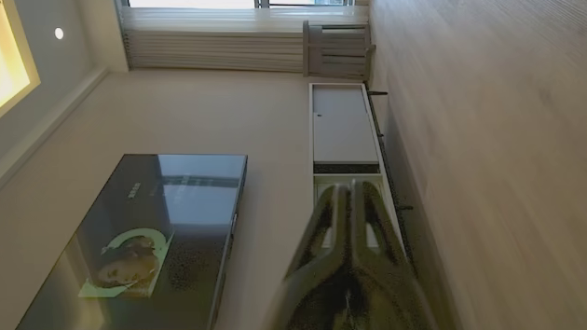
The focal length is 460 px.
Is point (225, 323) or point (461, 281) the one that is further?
point (225, 323)

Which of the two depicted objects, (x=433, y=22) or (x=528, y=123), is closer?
(x=528, y=123)

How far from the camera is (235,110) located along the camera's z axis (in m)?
3.439

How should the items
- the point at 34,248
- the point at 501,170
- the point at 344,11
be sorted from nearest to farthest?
the point at 501,170, the point at 34,248, the point at 344,11

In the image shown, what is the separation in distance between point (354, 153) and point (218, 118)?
4.746 ft

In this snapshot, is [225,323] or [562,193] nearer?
[562,193]

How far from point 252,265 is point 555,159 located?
5.113 ft

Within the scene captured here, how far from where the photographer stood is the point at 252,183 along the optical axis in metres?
2.684

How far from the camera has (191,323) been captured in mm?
1873

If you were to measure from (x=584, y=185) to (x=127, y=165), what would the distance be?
2482 millimetres

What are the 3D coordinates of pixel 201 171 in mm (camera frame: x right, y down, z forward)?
(-506, 34, 2670)

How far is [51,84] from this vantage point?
377.8 centimetres

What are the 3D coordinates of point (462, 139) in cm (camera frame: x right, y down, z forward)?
(56.7, -8.4, 149.0)

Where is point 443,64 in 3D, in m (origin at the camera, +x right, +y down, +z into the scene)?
(0.567, -0.378, 1.671)

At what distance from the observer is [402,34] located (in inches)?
92.63

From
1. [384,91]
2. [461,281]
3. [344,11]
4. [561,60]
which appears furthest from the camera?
[344,11]

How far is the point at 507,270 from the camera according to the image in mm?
1183

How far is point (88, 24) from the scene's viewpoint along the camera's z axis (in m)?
4.156

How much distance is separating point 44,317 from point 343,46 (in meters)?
2.621

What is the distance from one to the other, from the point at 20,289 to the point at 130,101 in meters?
1.793

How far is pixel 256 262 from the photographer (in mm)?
2213

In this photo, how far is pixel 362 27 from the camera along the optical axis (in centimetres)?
351.5

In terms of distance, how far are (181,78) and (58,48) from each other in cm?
97.6
